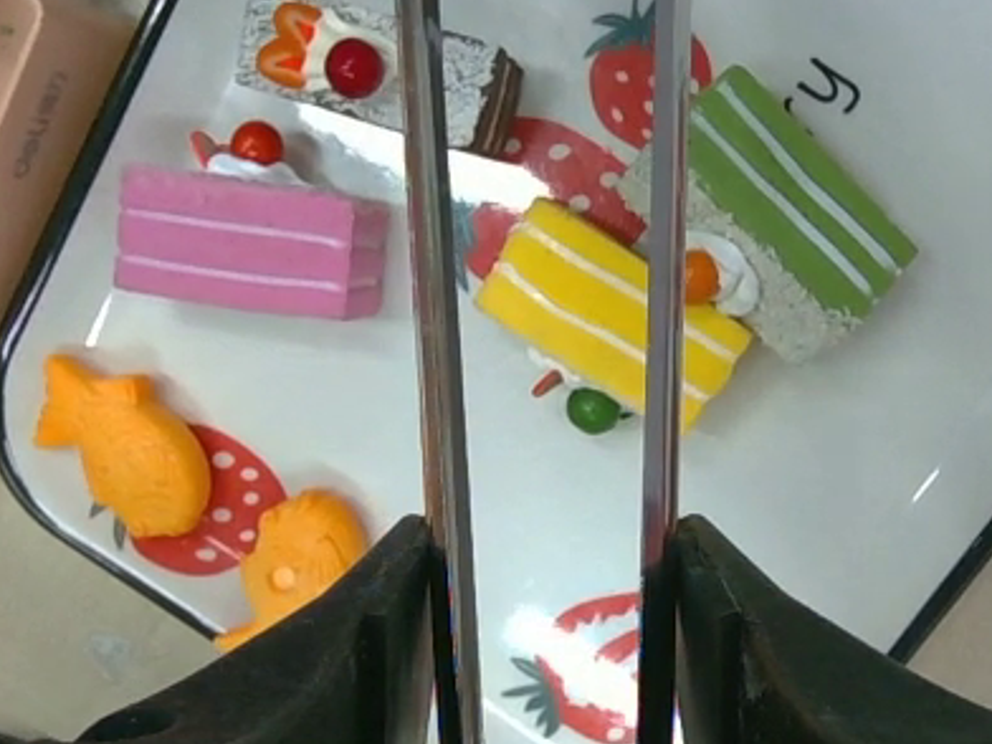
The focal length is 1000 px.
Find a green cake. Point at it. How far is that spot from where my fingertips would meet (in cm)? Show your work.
Where the fingertips would meet: pixel (553, 534), depth ≈ 15.0 cm
Green cake: pixel (823, 249), depth ≈ 23.1 cm
Forward = object depth − fingertip depth = 23.1 − 15.0 = 8.1 cm
Right of the fingertips ≈ 6.2 cm
Down from the fingertips ≈ -5.7 cm
Total distance = √(forward² + right² + down²) = √(8.1² + 6.2² + (-5.7)²) = 11.7 cm
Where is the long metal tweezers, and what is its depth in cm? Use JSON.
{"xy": [456, 666], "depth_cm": 13.0}
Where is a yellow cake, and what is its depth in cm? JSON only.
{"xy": [563, 287], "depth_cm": 24.9}
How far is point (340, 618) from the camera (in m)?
0.101
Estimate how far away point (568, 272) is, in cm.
24.8
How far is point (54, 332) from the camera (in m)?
0.295
